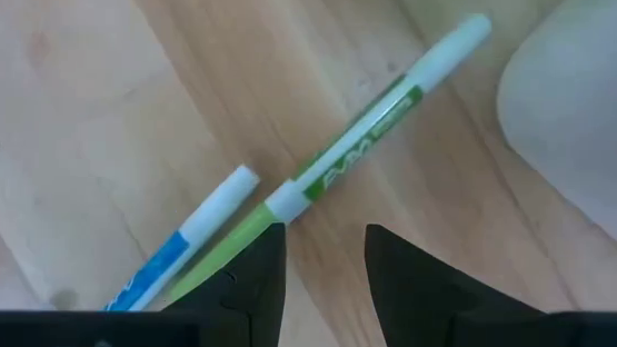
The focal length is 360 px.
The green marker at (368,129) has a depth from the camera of 4.6 inches.
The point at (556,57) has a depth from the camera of 4.6 inches.
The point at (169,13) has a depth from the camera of 4.6 inches.
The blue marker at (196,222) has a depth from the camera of 4.7 inches.
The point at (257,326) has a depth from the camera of 2.5 inches.
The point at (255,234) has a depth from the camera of 4.7 inches.
